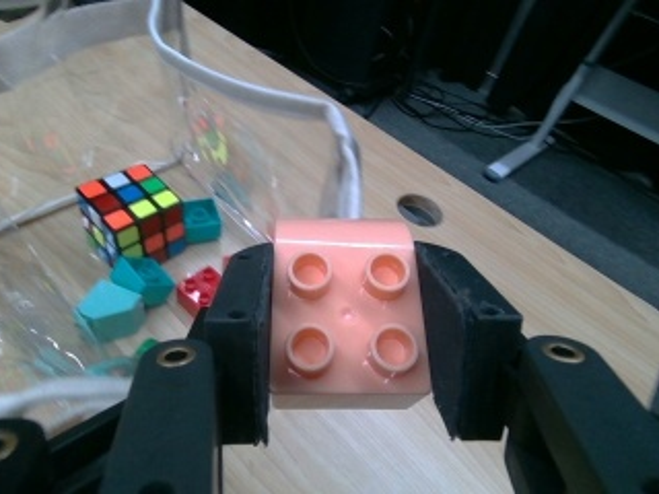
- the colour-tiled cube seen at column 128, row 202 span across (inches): 2.9
